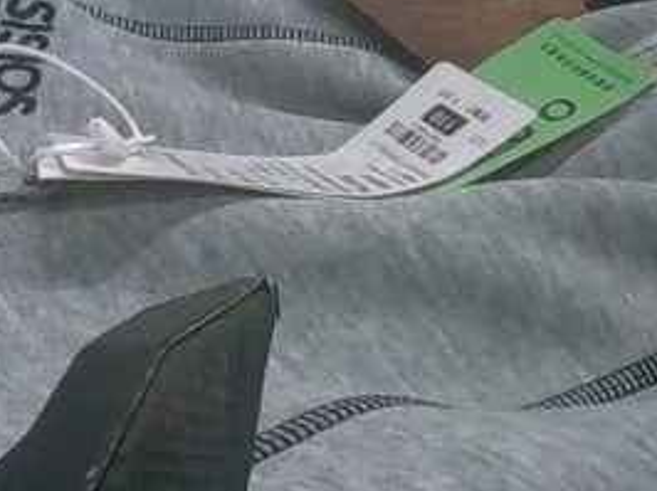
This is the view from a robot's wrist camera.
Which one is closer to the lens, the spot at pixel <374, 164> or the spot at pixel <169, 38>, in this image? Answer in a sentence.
The closer one is the spot at pixel <374, 164>.
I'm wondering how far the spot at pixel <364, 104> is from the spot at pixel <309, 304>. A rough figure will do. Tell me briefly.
Somewhere around 0.09m.
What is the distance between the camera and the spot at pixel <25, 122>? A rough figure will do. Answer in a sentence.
Its depth is about 0.23m.
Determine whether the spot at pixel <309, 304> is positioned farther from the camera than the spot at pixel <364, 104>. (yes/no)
no
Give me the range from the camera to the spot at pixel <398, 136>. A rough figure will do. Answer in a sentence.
That's 0.23m.
